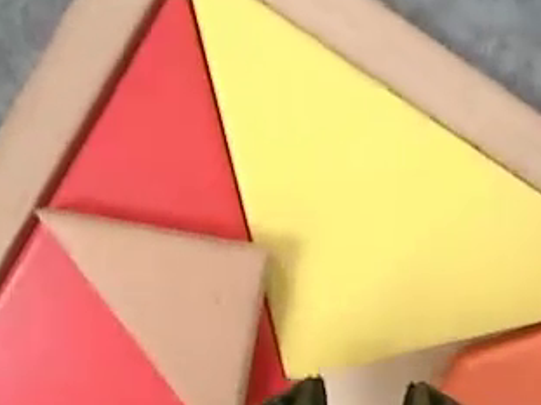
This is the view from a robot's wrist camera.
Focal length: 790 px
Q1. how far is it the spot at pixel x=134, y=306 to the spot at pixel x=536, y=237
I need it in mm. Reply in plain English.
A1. roughly 72 mm

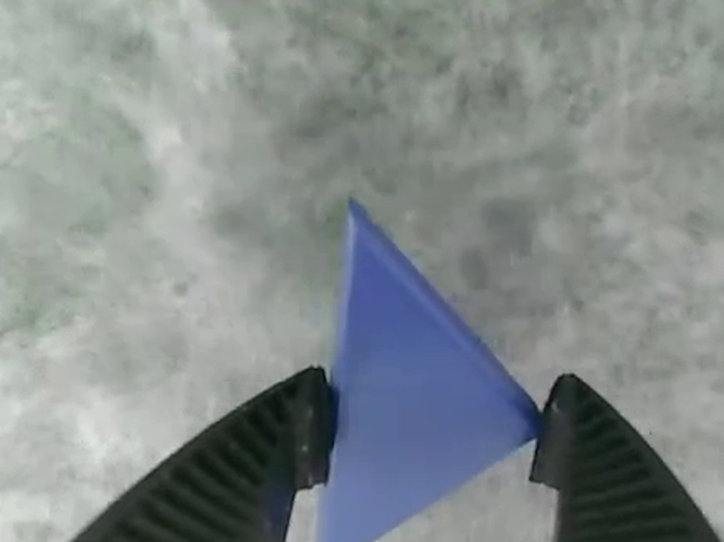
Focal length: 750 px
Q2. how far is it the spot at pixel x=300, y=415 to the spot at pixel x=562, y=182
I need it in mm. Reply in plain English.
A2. roughly 57 mm

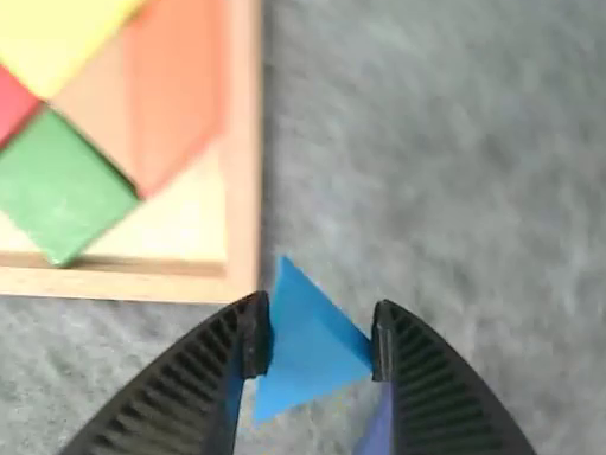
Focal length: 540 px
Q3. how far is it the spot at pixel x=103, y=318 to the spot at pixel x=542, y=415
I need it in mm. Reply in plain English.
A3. roughly 168 mm

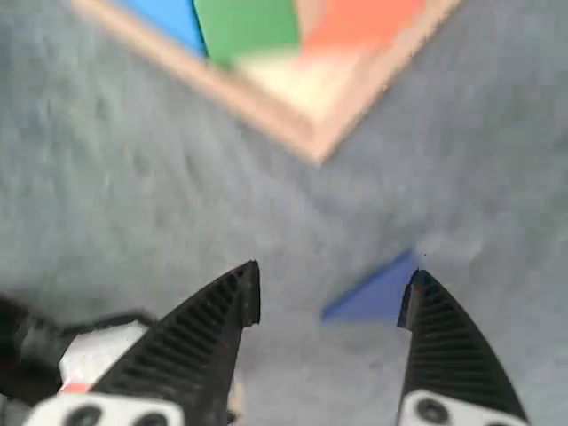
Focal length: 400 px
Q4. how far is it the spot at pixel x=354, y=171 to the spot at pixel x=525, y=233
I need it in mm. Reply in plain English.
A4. roughly 92 mm

